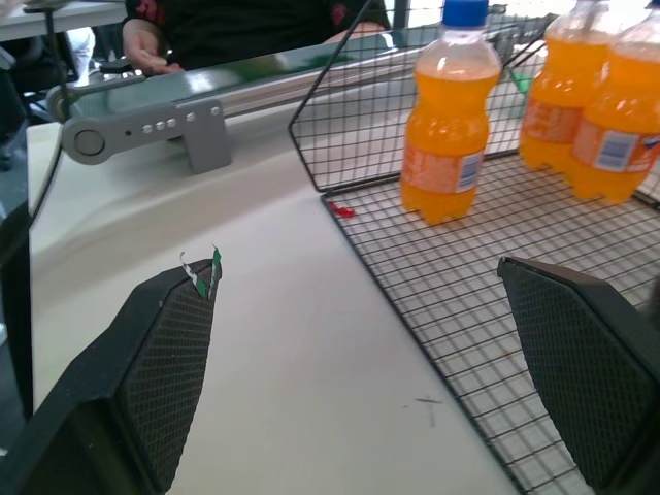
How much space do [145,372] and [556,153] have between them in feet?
1.308

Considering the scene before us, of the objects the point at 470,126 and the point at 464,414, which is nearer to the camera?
the point at 464,414

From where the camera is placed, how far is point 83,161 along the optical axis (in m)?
0.341

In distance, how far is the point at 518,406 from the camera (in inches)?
8.31

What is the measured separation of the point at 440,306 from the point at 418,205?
0.095 meters

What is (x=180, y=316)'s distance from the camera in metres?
0.075

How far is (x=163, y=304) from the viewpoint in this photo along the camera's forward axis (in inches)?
2.78

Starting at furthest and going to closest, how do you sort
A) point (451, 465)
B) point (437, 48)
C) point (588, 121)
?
1. point (588, 121)
2. point (437, 48)
3. point (451, 465)

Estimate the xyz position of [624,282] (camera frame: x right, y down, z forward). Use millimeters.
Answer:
(204, 24, 275)

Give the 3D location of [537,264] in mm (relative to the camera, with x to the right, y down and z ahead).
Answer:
(47, 4, 89)

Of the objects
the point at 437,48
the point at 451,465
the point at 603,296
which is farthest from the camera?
the point at 437,48

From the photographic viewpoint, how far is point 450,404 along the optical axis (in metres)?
0.214

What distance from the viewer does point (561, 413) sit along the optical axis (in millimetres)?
77

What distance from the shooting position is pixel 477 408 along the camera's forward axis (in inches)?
8.31

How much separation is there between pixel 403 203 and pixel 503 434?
0.638 ft

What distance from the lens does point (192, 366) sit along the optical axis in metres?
0.080

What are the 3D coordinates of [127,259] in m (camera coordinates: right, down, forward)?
(-0.152, 0.010, 0.313)

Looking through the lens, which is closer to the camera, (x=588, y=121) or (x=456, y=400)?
(x=456, y=400)

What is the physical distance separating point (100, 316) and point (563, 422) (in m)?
0.274

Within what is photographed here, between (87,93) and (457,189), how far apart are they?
0.357 metres

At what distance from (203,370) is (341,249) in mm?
231

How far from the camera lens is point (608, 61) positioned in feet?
0.979
